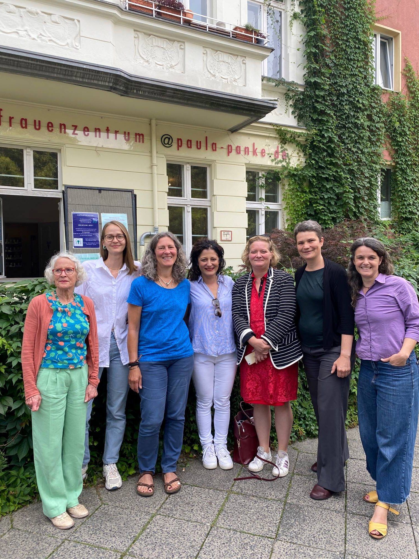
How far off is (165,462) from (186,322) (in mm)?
1116

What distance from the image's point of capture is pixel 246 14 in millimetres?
8875

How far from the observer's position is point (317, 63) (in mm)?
10031

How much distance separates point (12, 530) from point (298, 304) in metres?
2.52

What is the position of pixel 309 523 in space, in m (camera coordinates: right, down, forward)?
(0.67, 1.63, 2.80)

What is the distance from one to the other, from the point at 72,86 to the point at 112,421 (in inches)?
217

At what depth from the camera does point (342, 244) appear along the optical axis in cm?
612

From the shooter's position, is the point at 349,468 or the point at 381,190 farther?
the point at 381,190

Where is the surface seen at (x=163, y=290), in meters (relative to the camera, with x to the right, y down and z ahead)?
(-0.36, 0.09, 3.24)

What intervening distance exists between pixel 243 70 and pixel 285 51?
98.0 inches

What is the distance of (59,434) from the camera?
280 centimetres

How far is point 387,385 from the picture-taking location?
279 cm

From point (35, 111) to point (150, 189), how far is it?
7.96ft

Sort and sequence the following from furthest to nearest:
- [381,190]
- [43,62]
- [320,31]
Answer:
[381,190] → [320,31] → [43,62]

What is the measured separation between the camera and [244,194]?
9555 mm

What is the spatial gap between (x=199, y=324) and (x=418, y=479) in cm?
214

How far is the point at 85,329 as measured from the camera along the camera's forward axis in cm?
289

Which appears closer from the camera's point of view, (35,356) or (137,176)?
(35,356)

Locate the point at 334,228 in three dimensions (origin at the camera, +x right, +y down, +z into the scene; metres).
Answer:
(2.23, -0.91, 7.49)

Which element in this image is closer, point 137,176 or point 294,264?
point 294,264

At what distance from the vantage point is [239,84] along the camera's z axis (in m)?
8.18

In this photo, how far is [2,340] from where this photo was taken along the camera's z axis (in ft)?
9.48

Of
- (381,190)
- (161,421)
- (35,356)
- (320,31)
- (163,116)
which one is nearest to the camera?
(35,356)
